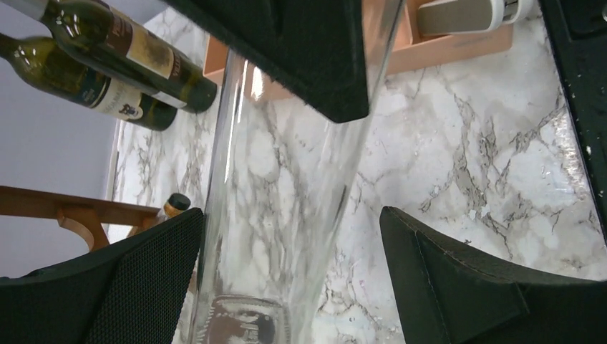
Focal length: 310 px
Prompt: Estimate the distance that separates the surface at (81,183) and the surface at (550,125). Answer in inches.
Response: 28.9 inches or so.

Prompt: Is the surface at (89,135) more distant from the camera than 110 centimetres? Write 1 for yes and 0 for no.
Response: 0

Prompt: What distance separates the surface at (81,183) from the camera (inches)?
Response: It's about 23.6 inches away.

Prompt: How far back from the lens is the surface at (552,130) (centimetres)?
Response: About 25.9 centimetres from the camera.

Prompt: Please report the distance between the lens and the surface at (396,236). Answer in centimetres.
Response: It's roughly 12.9 centimetres from the lens.

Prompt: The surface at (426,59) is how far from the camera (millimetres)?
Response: Estimated at 315 millimetres.

